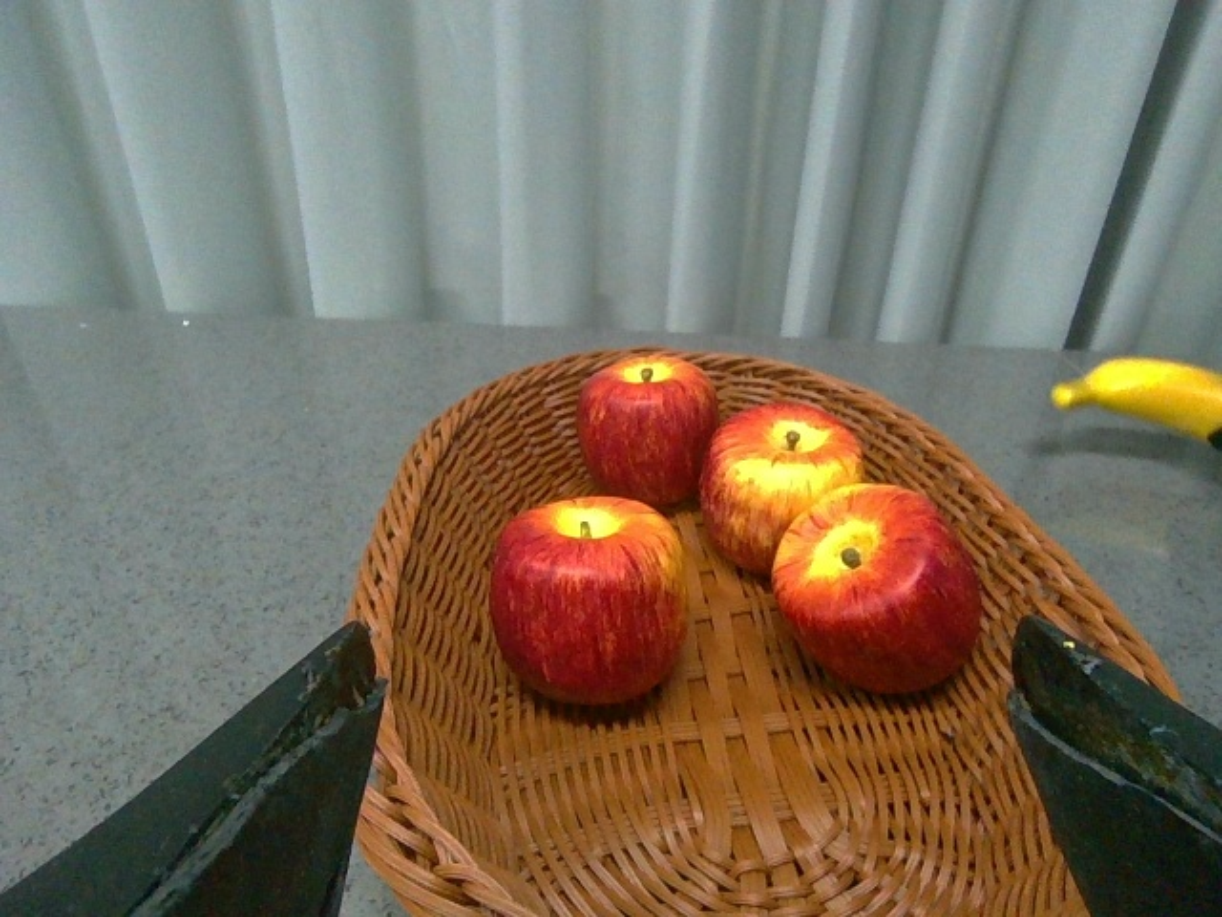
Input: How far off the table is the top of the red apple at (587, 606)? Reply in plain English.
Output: Measured up from the table, the highest point of the red apple at (587, 606) is at 79 mm.
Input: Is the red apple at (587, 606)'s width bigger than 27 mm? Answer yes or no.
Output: Yes.
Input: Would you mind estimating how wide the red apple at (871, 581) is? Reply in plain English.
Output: Edge to edge, the red apple at (871, 581) spans 63 mm.
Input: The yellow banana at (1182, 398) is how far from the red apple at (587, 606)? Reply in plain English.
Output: Straight-line distance, the red apple at (587, 606) to the yellow banana at (1182, 398): 386 mm.
